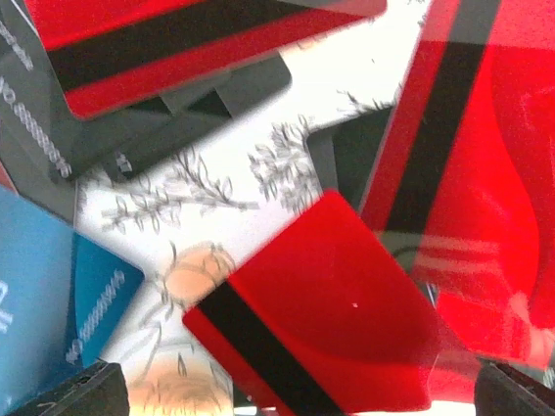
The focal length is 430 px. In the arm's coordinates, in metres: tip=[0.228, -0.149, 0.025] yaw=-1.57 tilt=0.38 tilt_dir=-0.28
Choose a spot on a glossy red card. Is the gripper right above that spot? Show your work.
Glossy red card: pixel (516, 178)
Spot straight below the gripper: (294, 356)
Error right in the picture ≈ 0.061 m
Error up in the picture ≈ 0.047 m
Picture right, in the arm's axes = (cos(yaw), sin(yaw)) = (cos(-1.57), sin(-1.57)) = (0.001, -1.000)
Picture up, in the arm's axes = (-sin(yaw), cos(yaw)) = (1.000, 0.001)
Move = error right × picture right + error up × picture up = 0.061 × (0.001, -1.000) + 0.047 × (1.000, 0.001) = (0.047, -0.061) m
Goal = tip + move = (0.228, -0.149) + (0.047, -0.061) = (0.275, -0.210) m
Distance to move = √(0.047² + (-0.061)²) = 0.077 m
Lined up (within 0.02 m)? 0.077 ≥ 0.02, so no
